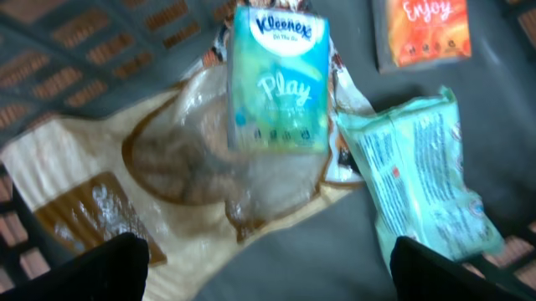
<question>Which side of the pale green packet @ (404, 141), right or left in the image, would need padding to protect it from a sideways knock against the Kleenex tissue pack @ (280, 50)? Return JSON.</question>
<answer>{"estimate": "left"}</answer>
<question>To switch this shot from landscape to portrait, suppose you rotate it a quarter turn to the left, counterclockwise. Would the Kleenex tissue pack @ (280, 50) then sit below or above the pale green packet @ (404, 141)? Return JSON.</question>
<answer>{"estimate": "below"}</answer>
